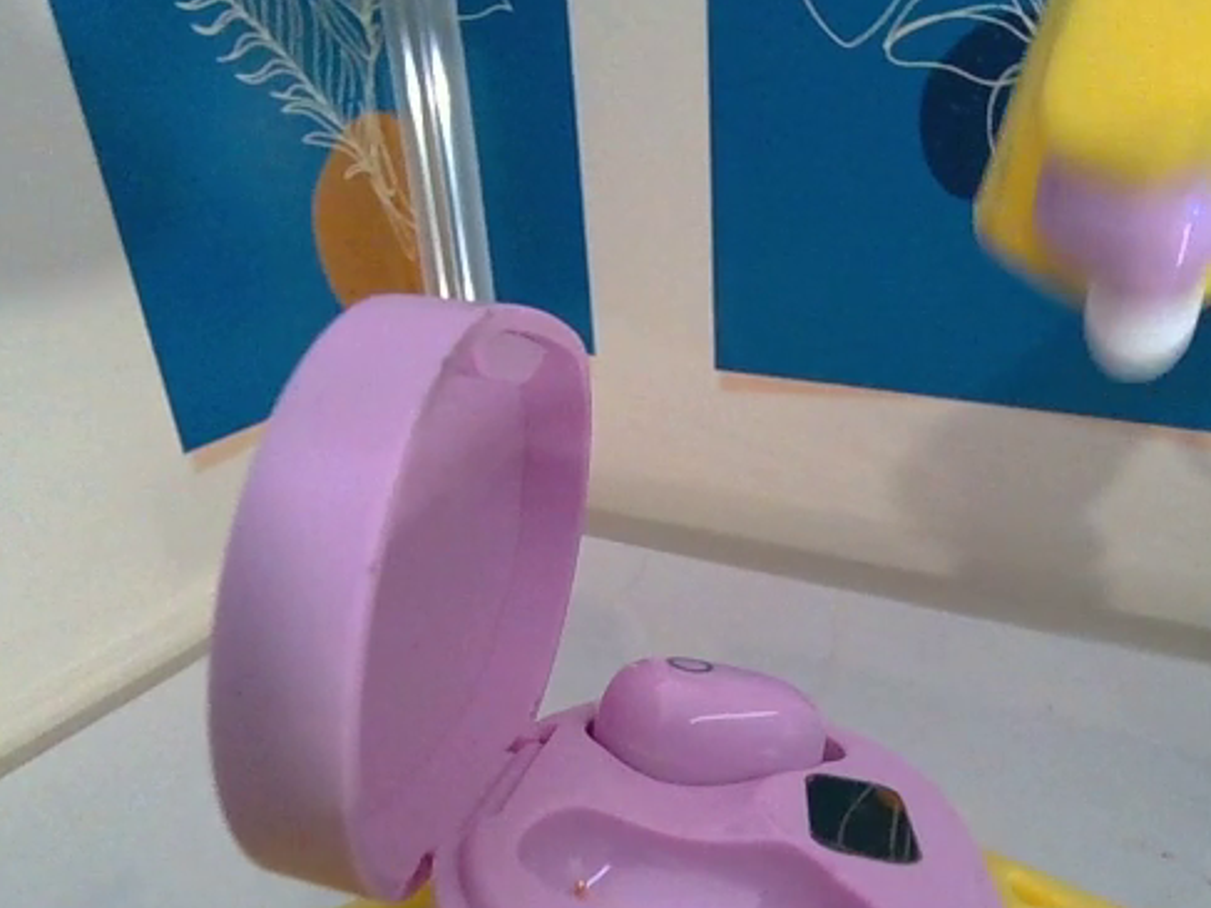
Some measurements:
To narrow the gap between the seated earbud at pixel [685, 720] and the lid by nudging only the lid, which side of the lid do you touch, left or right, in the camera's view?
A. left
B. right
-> A
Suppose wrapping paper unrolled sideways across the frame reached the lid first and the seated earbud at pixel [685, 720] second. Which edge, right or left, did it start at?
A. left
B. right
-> A
